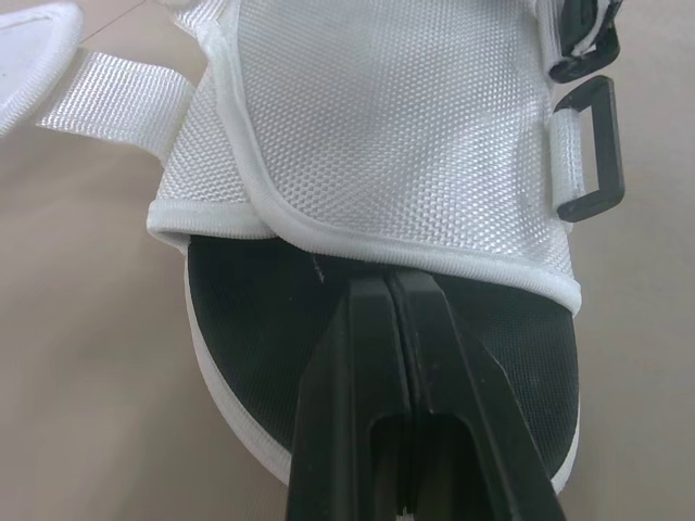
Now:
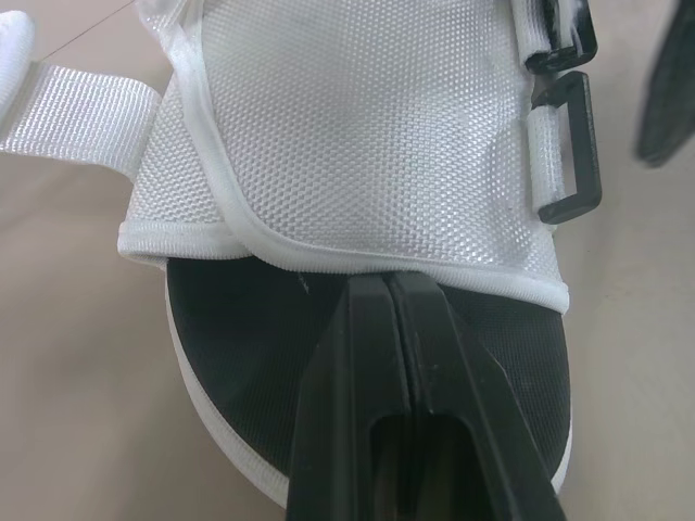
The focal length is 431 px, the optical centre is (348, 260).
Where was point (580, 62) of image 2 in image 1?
[602, 65]
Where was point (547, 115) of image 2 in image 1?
[570, 117]
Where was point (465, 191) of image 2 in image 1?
[485, 185]
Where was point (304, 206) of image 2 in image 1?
[328, 190]
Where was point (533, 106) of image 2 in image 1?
[556, 109]
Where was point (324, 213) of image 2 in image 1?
[348, 201]
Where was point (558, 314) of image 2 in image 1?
[570, 313]
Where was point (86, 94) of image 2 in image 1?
[125, 80]
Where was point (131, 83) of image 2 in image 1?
[168, 72]
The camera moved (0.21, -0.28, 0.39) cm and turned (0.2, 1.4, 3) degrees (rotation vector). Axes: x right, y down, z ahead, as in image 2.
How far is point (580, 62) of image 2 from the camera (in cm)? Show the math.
Same point in image 1: (602, 65)
Lens distortion: small
Corrected for the turn = (602, 65) rotated by (-0.2, -1.4, -3) degrees = (577, 57)
Parallax in y = 57 - 62 = -5 px, too small to triangulate
Estimated depth ≈ 11.5 cm
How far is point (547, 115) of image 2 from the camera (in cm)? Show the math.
Same point in image 1: (570, 117)
Lens distortion: small
Corrected for the turn = (570, 117) rotated by (-0.2, -1.4, -3) degrees = (549, 109)
Parallax in y = 109 - 115 = -6 px, too small to triangulate
Estimated depth ≈ 10.9 cm
